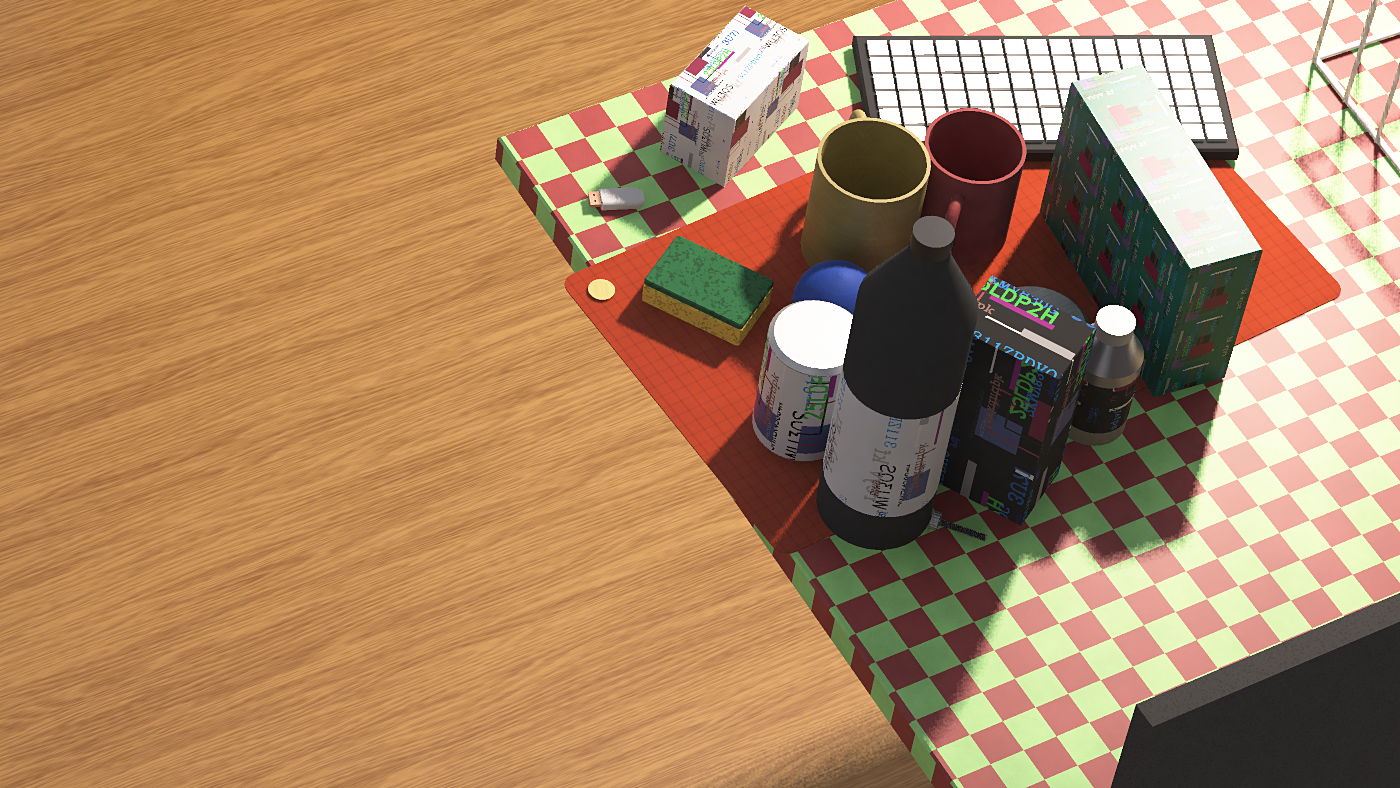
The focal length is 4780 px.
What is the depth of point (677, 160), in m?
3.807
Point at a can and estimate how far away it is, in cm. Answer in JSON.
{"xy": [800, 379], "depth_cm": 354.7}
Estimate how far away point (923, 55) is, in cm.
388.9
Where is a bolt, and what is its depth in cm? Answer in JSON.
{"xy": [952, 526], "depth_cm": 359.0}
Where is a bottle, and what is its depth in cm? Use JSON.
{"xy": [898, 393], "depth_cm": 343.8}
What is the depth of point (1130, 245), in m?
3.672
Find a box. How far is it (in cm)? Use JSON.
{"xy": [1150, 227], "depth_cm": 363.2}
